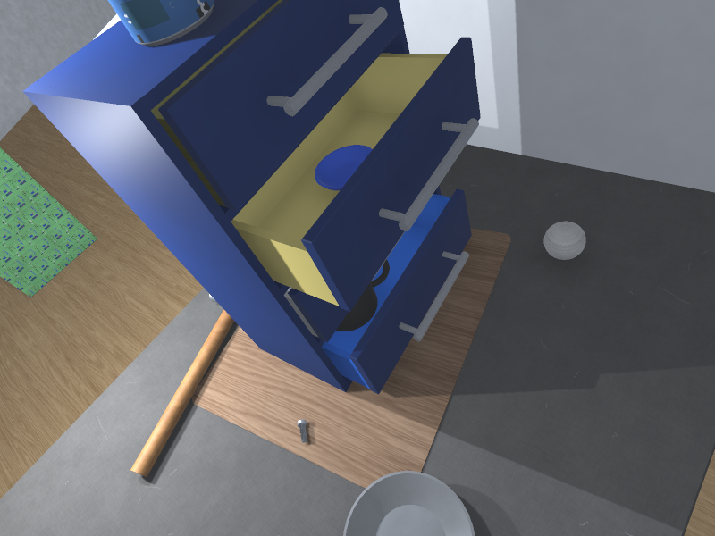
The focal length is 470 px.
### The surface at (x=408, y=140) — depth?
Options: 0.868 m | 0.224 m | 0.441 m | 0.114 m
0.441 m

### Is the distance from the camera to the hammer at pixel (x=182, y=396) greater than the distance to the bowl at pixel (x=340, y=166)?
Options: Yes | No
Yes

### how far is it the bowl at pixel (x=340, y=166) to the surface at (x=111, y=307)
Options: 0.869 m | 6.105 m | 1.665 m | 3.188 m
1.665 m

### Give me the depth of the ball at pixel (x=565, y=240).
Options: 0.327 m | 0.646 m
0.646 m

